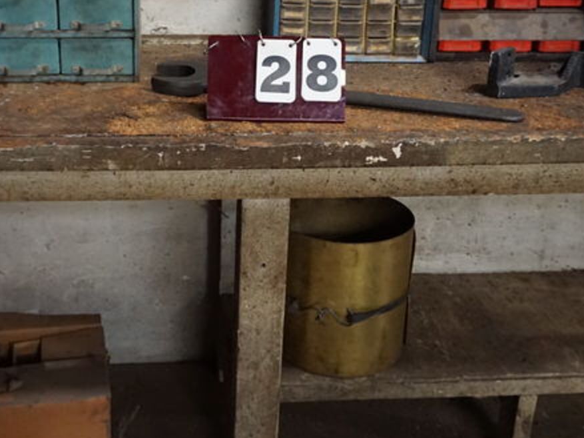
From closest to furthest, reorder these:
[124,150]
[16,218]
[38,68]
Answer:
[124,150], [38,68], [16,218]

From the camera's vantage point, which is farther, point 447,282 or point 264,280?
point 447,282

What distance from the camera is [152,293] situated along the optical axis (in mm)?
2115

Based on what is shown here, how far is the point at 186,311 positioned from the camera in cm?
215

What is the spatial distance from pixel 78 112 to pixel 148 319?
85 cm

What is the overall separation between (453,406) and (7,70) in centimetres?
125

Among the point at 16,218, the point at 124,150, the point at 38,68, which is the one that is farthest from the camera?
the point at 16,218

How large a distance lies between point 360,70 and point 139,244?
2.34 feet

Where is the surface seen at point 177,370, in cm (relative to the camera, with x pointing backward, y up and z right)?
(-212, -38, -29)

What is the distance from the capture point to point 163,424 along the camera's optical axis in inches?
73.4

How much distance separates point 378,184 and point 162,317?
0.93 metres

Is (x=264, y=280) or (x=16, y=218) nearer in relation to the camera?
(x=264, y=280)

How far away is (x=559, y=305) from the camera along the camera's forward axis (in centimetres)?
207

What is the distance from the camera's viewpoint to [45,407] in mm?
1620

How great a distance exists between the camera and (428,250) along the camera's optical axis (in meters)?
2.21

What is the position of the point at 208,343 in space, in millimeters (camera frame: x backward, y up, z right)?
(-2176, -316, -216)

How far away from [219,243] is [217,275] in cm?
8

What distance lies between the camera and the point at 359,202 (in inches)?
75.5

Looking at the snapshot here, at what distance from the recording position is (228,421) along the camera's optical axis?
5.79ft

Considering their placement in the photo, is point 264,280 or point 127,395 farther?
point 127,395

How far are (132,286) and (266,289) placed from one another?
0.71 m

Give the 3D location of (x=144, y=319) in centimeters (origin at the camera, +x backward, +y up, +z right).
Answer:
(-213, -25, -38)

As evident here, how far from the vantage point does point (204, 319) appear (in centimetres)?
216
